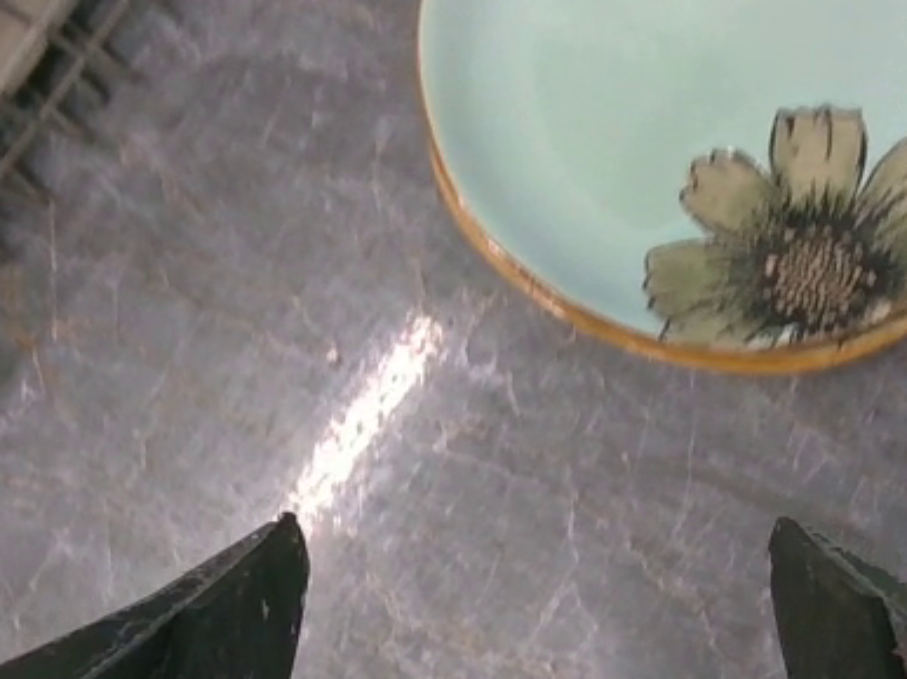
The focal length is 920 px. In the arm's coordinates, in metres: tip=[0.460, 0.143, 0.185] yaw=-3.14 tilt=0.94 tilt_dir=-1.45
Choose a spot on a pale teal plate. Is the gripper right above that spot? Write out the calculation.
Pale teal plate: at (753, 99)
Going straight down, the gripper lands at: (620, 513)
Error right in the image ~ 0.045 m
Error up in the image ~ 0.130 m
Image right, in the arm's axes = (cos(yaw), sin(yaw)) = (cos(-3.14), sin(-3.14)) = (-1.000, -0.002)
Image up, in the arm's axes = (-sin(yaw), cos(yaw)) = (0.002, -1.000)
Move = error right * image right + error up * image up = 0.045 * (-1.000, -0.002) + 0.130 * (0.002, -1.000) = (-0.045, -0.130) m
Target = tip + move = (0.460, 0.143) + (-0.045, -0.130) = (0.415, 0.013) m
Distance to move = sqrt((-0.045)**2 + (-0.130)**2) = 0.138 m
Lined up (within 0.02 m)? 0.138 >= 0.02, so no
